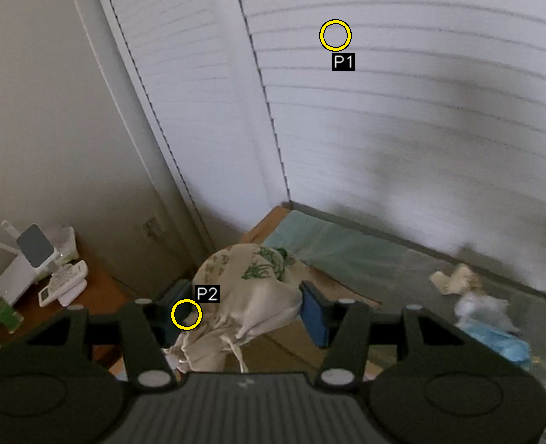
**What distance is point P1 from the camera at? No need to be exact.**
28cm

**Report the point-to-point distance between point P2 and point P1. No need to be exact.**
30cm

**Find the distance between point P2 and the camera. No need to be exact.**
13cm

